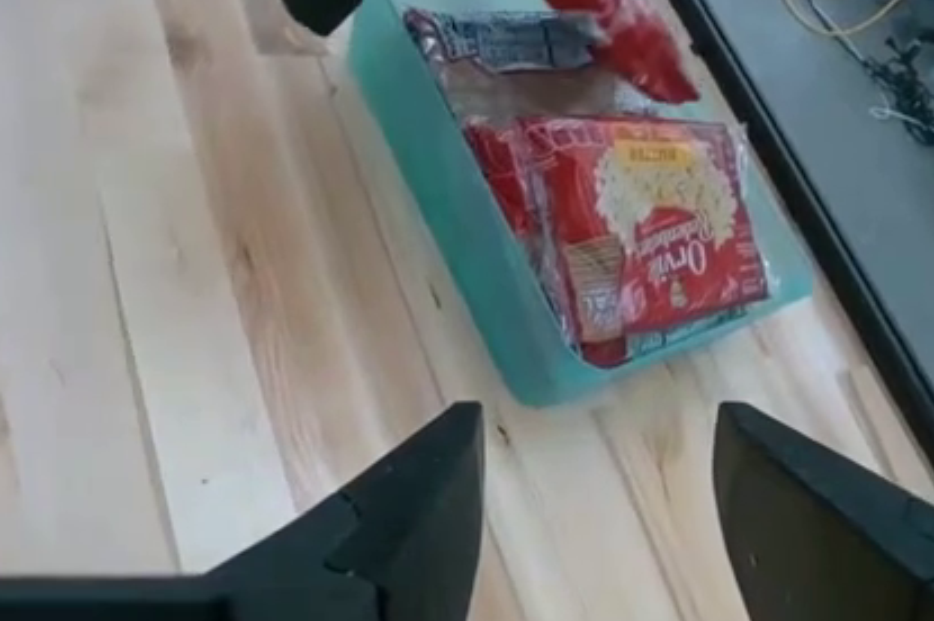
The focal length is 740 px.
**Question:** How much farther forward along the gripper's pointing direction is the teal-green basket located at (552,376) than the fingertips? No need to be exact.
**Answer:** 20 centimeters

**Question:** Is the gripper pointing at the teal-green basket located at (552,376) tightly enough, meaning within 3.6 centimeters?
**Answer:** nope

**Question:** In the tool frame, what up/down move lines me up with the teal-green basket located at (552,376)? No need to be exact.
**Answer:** down 8 centimeters

